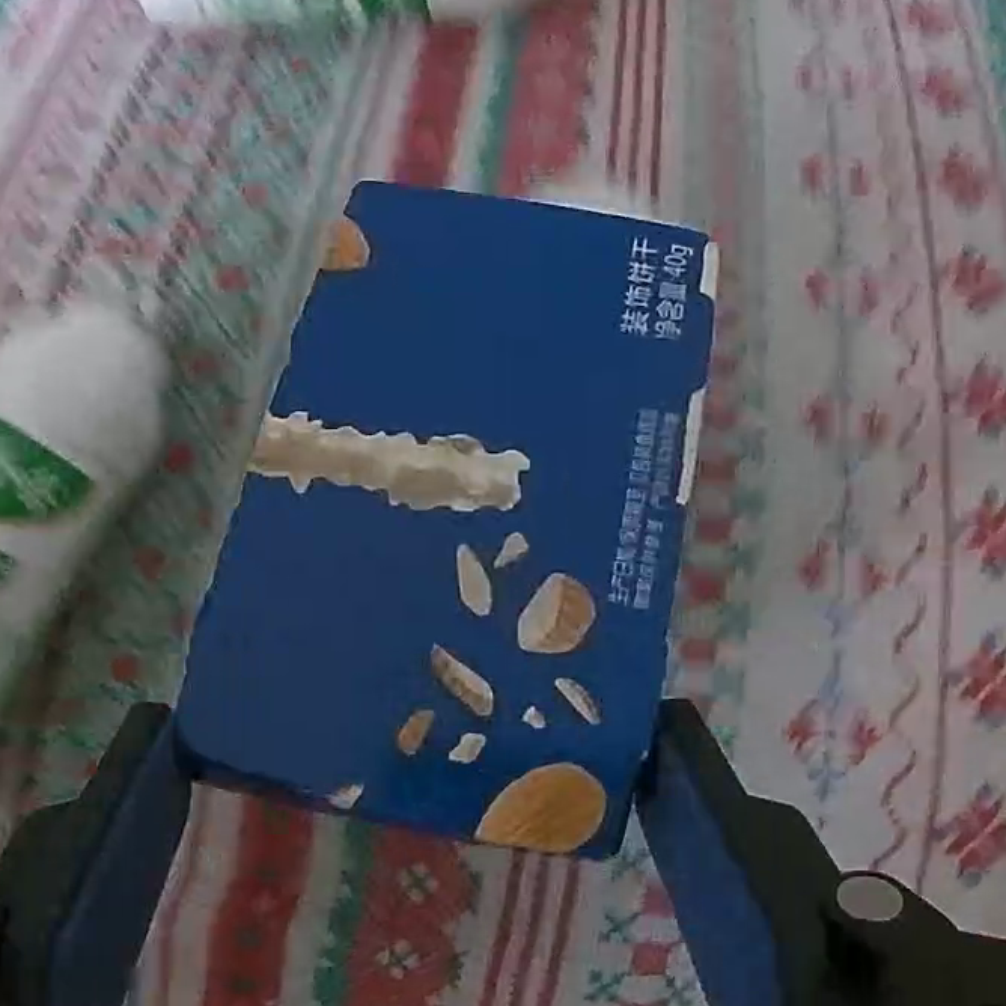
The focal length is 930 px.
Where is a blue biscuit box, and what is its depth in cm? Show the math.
Pixel: (429, 637)
Endpoints: (253, 457), (678, 560)
Size in the image = sqrt((678 - 253)^2 + (560 - 457)^2) = 437 px
Physical size: about 5.5 cm
Depth = focal length * physical size / size in the image = 930 * 5.5 / 437 = 11.7 cm
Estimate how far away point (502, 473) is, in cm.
11.4
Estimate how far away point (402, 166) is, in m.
0.203
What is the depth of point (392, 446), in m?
0.117
